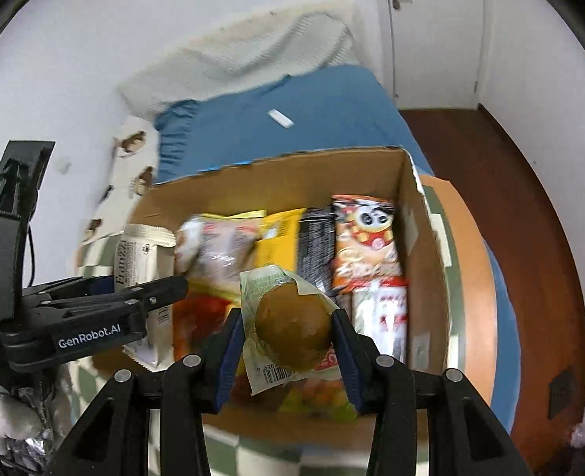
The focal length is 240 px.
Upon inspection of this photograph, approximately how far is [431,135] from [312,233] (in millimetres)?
1613

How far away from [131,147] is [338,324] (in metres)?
1.36

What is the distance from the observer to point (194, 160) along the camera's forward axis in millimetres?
998

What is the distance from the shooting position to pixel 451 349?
0.593 ft

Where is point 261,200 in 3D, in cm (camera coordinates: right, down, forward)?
(-3.6, -4.4, 27.8)

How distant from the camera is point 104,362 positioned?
0.18 metres

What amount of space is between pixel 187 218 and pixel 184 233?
0.122 ft

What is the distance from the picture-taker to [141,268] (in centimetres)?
14.8

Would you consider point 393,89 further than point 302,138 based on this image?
Yes

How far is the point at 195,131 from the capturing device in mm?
1110

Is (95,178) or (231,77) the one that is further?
(231,77)

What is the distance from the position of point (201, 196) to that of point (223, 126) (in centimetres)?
96.0

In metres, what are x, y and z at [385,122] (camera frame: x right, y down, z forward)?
(0.374, -0.466, 0.835)

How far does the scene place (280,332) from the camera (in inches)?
4.47

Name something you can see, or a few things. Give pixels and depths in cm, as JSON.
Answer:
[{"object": "orange cartoon packet", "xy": [365, 241], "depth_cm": 23.8}]

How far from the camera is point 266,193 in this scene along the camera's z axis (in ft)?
0.88

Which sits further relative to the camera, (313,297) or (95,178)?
(95,178)

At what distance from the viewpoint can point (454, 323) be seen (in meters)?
0.19
